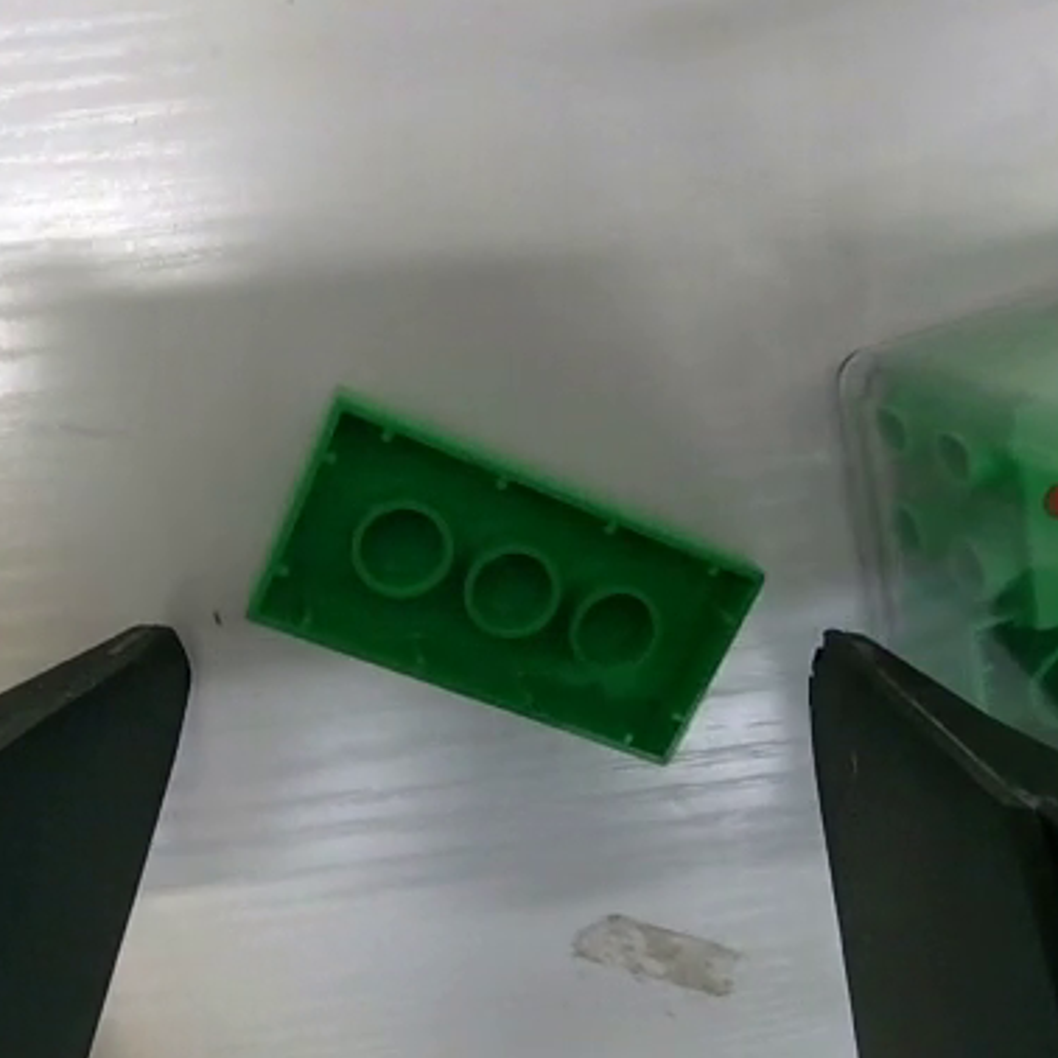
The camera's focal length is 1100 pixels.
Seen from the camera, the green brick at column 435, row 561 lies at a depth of 15 centimeters.
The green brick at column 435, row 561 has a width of 3 centimeters.
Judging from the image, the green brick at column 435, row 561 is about 7 centimeters long.
